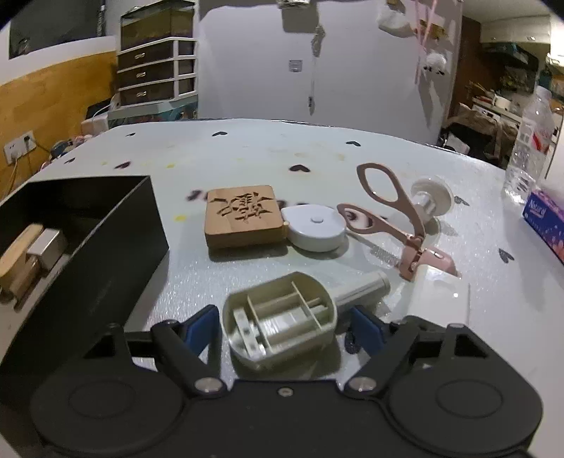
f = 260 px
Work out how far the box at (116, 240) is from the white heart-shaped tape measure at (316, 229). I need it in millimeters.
Best guess: 147 mm.
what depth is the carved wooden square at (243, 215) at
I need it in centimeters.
Depth: 21.4 cm.
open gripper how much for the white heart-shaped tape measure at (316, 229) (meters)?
About 0.049 m.
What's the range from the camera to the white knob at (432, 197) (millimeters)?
Around 236 mm.
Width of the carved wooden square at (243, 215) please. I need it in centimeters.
Approximately 6.4 cm.
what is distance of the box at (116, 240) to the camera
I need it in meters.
I'd estimate 0.135 m.
